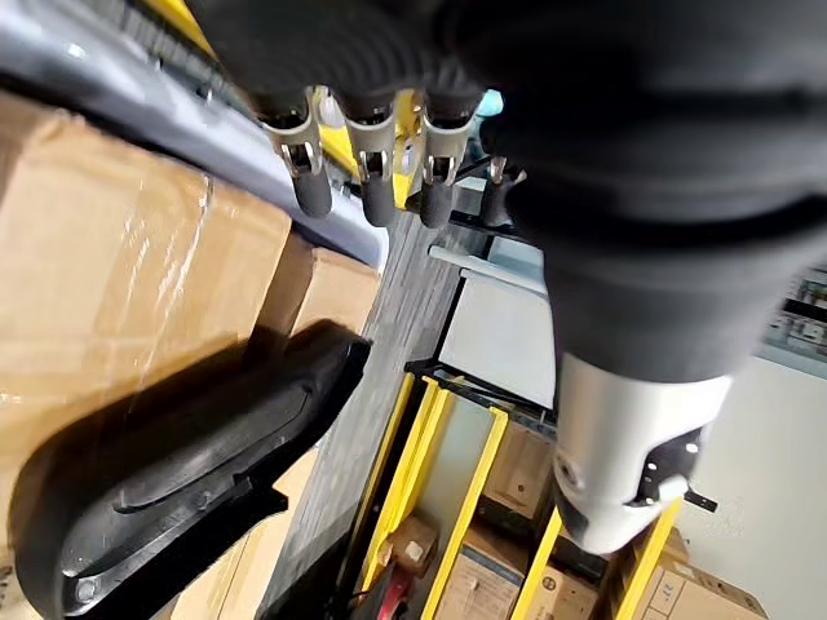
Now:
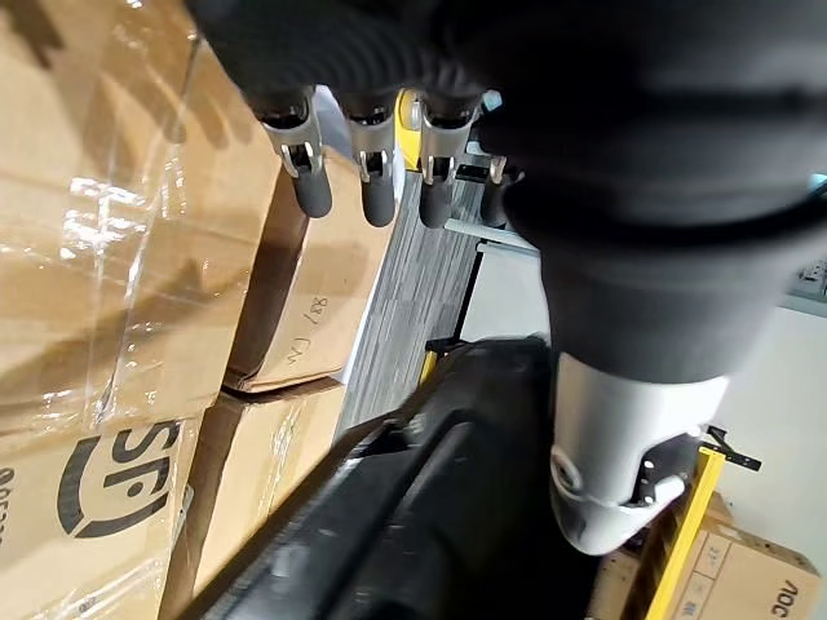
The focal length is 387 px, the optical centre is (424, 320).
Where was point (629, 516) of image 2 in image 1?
on the gripper
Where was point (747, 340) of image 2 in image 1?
on the gripper
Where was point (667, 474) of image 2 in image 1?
on the gripper
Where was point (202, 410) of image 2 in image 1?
hidden
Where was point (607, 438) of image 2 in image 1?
on the gripper
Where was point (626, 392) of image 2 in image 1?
on the gripper
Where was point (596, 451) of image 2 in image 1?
on the gripper
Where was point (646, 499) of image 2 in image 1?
on the gripper
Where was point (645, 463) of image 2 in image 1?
on the gripper
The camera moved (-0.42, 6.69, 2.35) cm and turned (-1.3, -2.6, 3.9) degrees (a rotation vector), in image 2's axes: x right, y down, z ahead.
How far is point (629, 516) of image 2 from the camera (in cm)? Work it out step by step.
Same point in image 1: it moves with the camera, so can't triangulate
Estimated depth ~ 9.7 cm
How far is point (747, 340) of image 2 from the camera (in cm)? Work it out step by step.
Same point in image 1: it moves with the camera, so can't triangulate
Estimated depth ~ 6.7 cm
